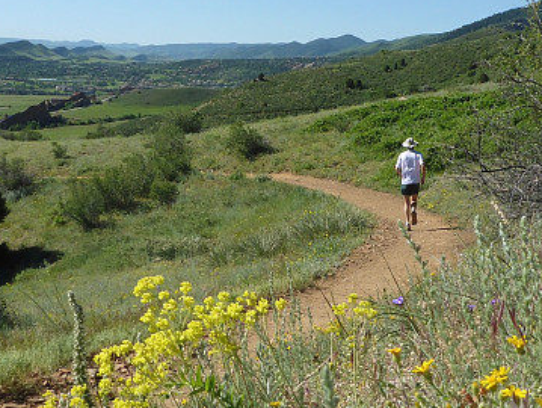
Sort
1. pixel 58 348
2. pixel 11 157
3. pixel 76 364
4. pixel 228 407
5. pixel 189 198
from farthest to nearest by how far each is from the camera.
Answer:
pixel 11 157 → pixel 189 198 → pixel 58 348 → pixel 76 364 → pixel 228 407

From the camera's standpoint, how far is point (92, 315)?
35.6 ft

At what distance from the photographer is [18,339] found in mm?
10254

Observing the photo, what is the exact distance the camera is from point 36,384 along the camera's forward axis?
7.92 m

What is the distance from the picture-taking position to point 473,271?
318cm

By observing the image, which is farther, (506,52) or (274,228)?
(274,228)

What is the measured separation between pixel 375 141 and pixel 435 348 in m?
23.3

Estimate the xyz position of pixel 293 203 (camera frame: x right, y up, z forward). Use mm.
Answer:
(679, 40, 18500)

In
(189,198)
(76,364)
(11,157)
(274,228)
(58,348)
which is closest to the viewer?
(76,364)

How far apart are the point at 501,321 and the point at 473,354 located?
0.84 ft

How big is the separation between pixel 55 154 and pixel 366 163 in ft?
67.5

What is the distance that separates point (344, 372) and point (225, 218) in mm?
16591

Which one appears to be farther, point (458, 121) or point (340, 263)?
point (458, 121)

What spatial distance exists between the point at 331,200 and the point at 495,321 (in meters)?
15.2

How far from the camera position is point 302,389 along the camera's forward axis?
2.66 m

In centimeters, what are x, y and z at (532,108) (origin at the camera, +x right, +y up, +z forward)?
(347, 126, 836)

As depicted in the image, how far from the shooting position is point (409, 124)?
26.5 metres

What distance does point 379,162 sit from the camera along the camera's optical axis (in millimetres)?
22792

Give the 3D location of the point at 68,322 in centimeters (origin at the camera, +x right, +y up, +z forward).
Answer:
(-270, -159, 976)

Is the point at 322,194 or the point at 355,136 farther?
the point at 355,136

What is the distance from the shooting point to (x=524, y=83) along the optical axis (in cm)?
768

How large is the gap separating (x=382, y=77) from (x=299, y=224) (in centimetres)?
5063

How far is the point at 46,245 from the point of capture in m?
22.2
